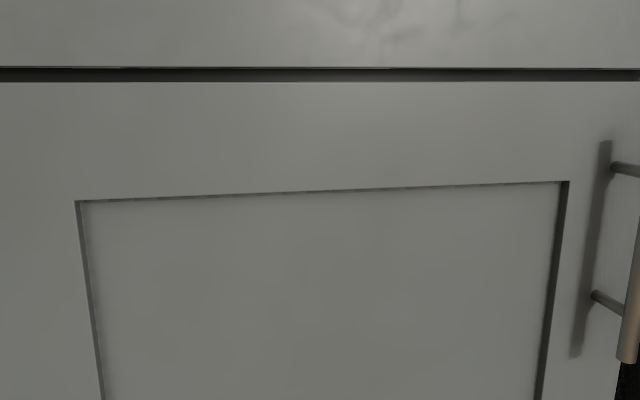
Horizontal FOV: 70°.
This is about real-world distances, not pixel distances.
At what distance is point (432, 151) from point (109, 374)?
10.02 inches

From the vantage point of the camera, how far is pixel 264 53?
260 mm

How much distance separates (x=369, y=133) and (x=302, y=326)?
0.138 metres

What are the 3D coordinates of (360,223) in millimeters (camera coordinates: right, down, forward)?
(27, 16, 303)

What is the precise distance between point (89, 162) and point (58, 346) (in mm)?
117

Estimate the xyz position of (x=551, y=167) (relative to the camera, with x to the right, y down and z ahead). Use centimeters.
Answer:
(15.6, -2.2, 30.7)

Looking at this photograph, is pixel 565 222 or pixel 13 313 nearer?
pixel 13 313

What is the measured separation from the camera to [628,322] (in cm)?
30.3

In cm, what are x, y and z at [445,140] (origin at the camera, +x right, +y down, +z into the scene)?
(8.0, -3.8, 29.0)

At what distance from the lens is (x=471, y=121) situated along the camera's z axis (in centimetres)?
29.0

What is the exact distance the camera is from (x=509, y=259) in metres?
0.328

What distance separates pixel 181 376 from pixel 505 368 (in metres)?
0.240

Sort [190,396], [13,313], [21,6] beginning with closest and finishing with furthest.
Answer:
1. [21,6]
2. [13,313]
3. [190,396]

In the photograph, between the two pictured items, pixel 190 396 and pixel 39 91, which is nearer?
pixel 39 91

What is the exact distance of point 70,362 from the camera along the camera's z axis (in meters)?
0.284

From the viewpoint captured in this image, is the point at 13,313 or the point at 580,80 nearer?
the point at 13,313

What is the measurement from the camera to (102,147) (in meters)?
0.257

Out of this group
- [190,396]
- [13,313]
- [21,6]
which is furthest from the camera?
[190,396]

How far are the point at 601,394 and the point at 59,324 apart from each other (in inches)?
15.71

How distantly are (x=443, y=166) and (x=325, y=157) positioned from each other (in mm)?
78

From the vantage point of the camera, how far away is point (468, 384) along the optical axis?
0.349 m

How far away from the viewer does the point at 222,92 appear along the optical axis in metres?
0.261

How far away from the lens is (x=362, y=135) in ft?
0.920
